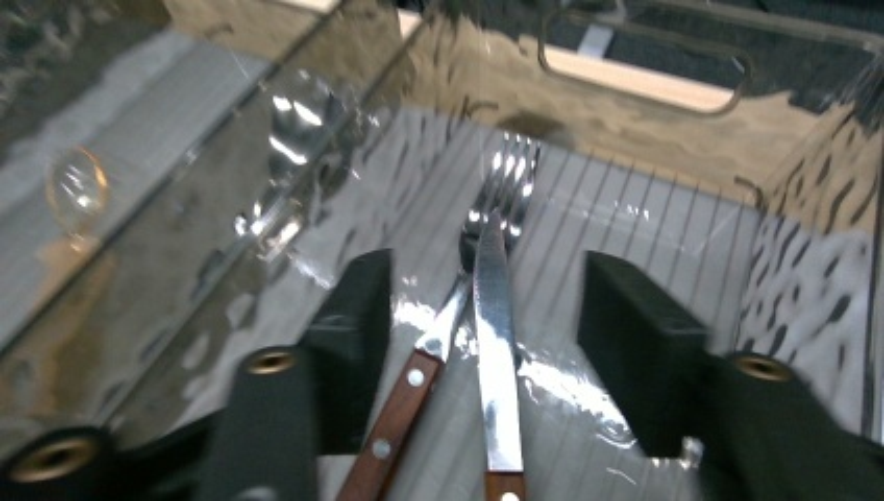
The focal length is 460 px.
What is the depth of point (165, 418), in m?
0.12
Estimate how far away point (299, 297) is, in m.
0.16
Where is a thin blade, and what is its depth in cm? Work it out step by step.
Pixel: (495, 337)
Edge pixels: (487, 224), (504, 470)
Apparent size = √((504 − 487)² + (470 − 224)²) = 247 px
True size ≈ 10.2 cm
Distance = focal length × true size / apparent size = 460 × 10.2 / 247 = 19.0 cm
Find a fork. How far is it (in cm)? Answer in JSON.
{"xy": [507, 186], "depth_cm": 22.0}
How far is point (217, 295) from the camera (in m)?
0.12
